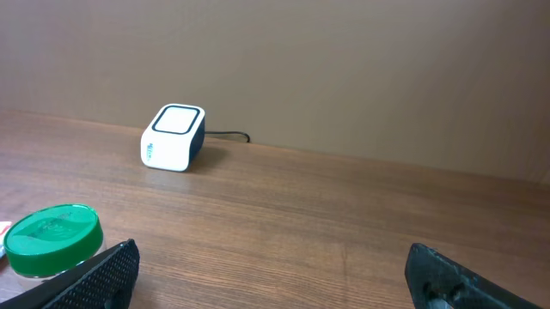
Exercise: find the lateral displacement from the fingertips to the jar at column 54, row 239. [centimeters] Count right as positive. -17.6
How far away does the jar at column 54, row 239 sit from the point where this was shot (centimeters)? 22.2
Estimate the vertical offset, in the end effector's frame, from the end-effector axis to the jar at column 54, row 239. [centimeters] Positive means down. 8.4
